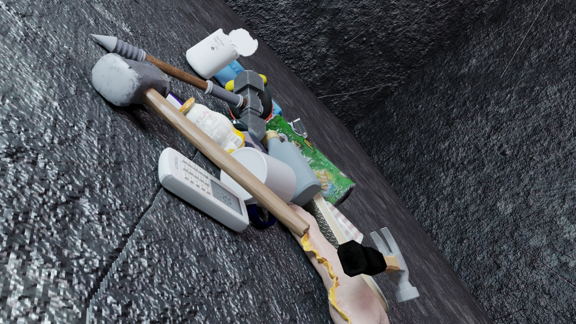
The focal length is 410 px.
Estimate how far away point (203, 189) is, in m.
0.503
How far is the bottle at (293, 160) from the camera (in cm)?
76.9
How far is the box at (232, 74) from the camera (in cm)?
107.5
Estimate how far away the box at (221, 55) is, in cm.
93.9
